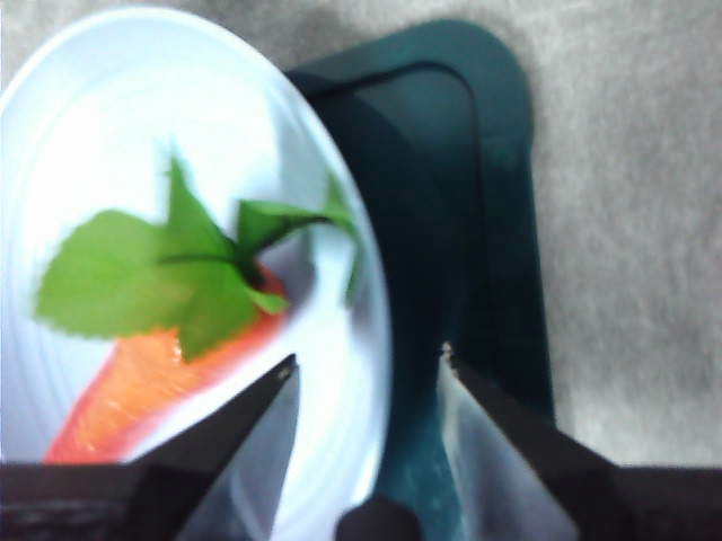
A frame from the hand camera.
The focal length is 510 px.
Work out how much the end effector should move sideways and vertically to point at the carrot at (123, 393).
A) right 7.7cm and down 2.1cm
B) right 7.7cm and up 2.1cm
C) left 7.7cm and up 2.1cm
D) left 7.7cm and down 2.1cm

D

Move the end effector until it points at the plate at (68, 134) — how far in each direction, sideways and vertical?
A) right 11.3cm and up 5.0cm
B) left 11.3cm and up 5.0cm
C) left 11.3cm and down 5.0cm
D) right 11.3cm and down 5.0cm

B

Tell me the distance from the viewpoint to the carrot at (123, 393).
A) 7.6cm
B) 32.9cm
C) 15.8cm

C

The plate at (68, 134) is how far from the camera?
A) 19.0cm
B) 61.3cm
C) 10.5cm
D) 34.1cm

A

